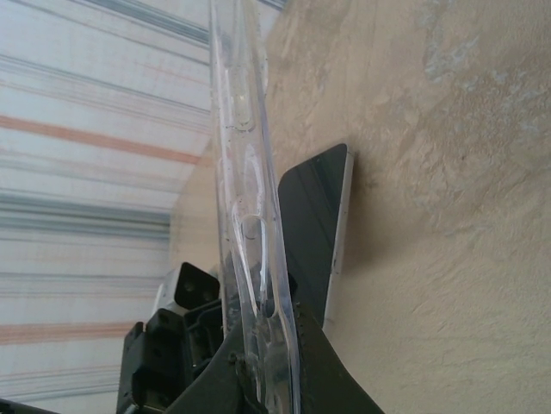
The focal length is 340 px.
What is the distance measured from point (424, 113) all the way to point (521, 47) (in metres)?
0.054

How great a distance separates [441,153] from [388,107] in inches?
2.19

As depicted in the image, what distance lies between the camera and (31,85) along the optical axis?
18.35 inches

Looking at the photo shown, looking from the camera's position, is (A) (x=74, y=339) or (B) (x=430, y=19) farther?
(A) (x=74, y=339)

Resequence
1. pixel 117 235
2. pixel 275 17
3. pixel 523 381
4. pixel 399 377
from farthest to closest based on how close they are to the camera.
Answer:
1. pixel 117 235
2. pixel 275 17
3. pixel 399 377
4. pixel 523 381

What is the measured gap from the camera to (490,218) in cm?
15.7

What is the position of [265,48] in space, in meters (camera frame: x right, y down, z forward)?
(-0.010, -0.195, 0.423)

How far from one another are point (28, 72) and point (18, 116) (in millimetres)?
104

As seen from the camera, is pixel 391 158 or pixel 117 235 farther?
pixel 117 235

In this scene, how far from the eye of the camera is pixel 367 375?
21.1 centimetres

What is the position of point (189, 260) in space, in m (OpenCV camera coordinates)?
(-0.155, 0.103, 0.626)

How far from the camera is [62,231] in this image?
77.3cm

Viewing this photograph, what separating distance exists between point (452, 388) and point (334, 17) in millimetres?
286

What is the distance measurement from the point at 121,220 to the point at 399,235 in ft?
2.518

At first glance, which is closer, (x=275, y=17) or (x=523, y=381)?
(x=523, y=381)

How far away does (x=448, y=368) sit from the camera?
16.5cm

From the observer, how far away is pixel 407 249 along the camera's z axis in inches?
7.71

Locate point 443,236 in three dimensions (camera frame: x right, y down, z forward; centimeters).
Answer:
(8.9, 1.7, 17.6)

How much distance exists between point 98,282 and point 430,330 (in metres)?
0.767

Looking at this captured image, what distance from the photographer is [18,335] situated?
2.175 ft

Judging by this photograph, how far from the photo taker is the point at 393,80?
0.222 m

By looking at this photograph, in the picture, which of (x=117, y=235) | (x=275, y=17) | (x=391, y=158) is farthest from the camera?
(x=117, y=235)

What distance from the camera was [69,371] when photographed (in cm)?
67.7
